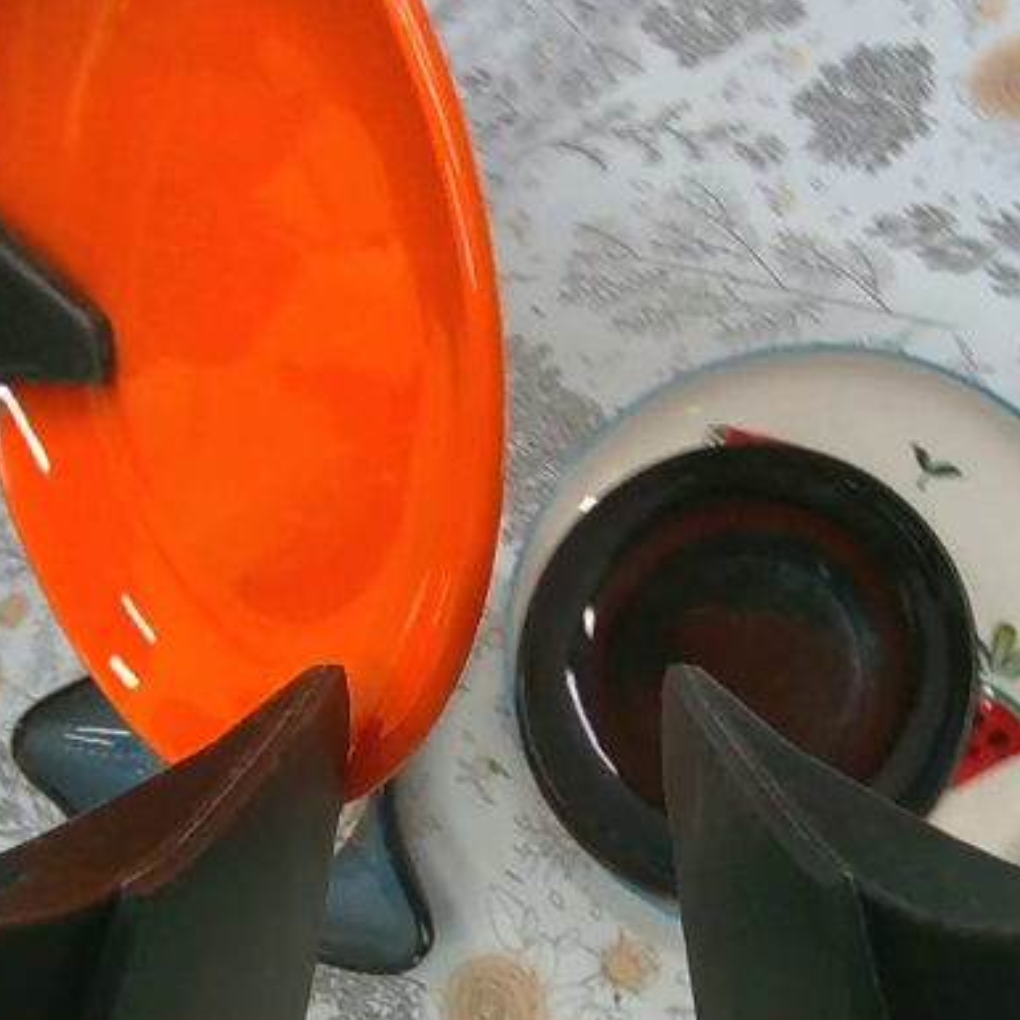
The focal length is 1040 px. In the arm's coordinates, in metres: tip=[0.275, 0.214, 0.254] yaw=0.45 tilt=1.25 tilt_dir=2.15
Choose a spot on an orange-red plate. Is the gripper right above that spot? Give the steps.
Orange-red plate: at (200, 99)
Spot straight below the gripper: (505, 688)
Gap right in the image ≈ -0.037 m
Gap up in the image ≈ 0.090 m
Image right, in the arm's axes = (cos(yaw), sin(yaw)) = (cos(0.45), sin(0.45)) = (0.900, 0.435)
Image up, in the arm's axes = (-sin(yaw), cos(yaw)) = (-0.435, 0.900)
Move = gap right × image right + gap up × image up = -0.037 × (0.900, 0.435) + 0.090 × (-0.435, 0.900) = (-0.072, 0.065) m
Goal = tip + move = (0.275, 0.214) + (-0.072, 0.065) = (0.203, 0.279) m
Length of the move = √((-0.072)² + 0.065²) = 0.097 m
Lined up (within 0.02 m)? 0.097 ≥ 0.02, so no
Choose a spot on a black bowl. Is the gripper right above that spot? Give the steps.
Black bowl: at (769, 568)
Spot straight below the gripper: (505, 688)
Gap right in the image ≈ 0.011 m
Gap up in the image ≈ 0.082 m
Image right, in the arm's axes = (cos(yaw), sin(yaw)) = (cos(0.45), sin(0.45)) = (0.900, 0.435)
Image up, in the arm's axes = (-sin(yaw), cos(yaw)) = (-0.435, 0.900)
Move = gap right × image right + gap up × image up = 0.011 × (0.900, 0.435) + 0.082 × (-0.435, 0.900) = (-0.026, 0.079) m
Goal = tip + move = (0.275, 0.214) + (-0.026, 0.079) = (0.249, 0.293) m
Length of the move = √((-0.026)² + 0.079²) = 0.083 m
Lined up (within 0.02 m)? 0.083 ≥ 0.02, so no
